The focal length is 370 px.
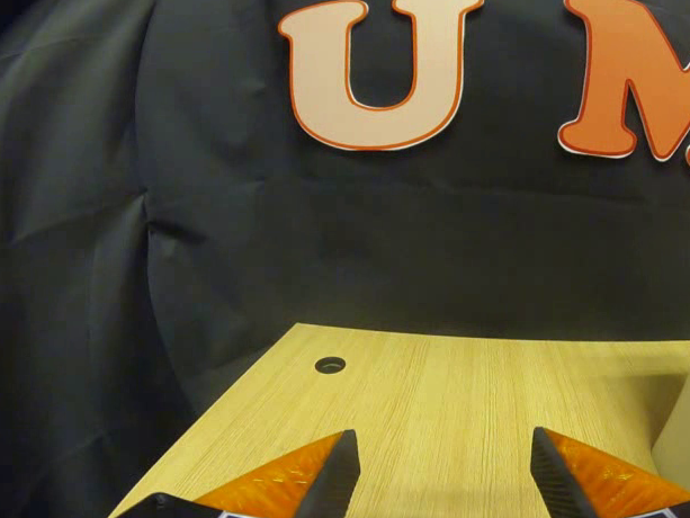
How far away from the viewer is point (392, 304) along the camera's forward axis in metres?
0.550

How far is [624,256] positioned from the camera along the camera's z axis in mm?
398

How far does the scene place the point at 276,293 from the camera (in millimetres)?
597

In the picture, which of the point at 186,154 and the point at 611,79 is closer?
the point at 611,79

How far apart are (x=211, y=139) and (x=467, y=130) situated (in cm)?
36.8

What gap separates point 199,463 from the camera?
371mm

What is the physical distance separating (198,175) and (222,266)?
16.9 cm

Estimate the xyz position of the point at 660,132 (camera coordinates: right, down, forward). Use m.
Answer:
(0.378, -0.199, 0.299)

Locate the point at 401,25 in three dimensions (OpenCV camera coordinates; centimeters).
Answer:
(4.5, -34.3, 37.3)

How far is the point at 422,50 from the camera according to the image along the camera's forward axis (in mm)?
377

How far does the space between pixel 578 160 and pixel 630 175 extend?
0.081 m

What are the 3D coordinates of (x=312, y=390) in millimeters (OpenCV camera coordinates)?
(-57, 217, 506)

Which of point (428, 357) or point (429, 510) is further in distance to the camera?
point (428, 357)

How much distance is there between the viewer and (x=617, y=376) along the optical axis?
41.3cm

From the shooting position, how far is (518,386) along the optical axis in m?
0.449

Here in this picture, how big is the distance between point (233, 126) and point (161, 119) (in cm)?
14.1

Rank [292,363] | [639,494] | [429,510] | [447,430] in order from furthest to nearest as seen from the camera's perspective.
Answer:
[292,363]
[447,430]
[429,510]
[639,494]

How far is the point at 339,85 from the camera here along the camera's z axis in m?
0.428

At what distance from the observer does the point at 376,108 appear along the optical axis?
425mm

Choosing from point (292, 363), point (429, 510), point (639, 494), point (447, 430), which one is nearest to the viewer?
point (639, 494)

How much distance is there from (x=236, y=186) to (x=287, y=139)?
11.2 cm

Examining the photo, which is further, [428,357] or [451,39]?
[428,357]

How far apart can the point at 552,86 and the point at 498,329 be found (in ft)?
1.371
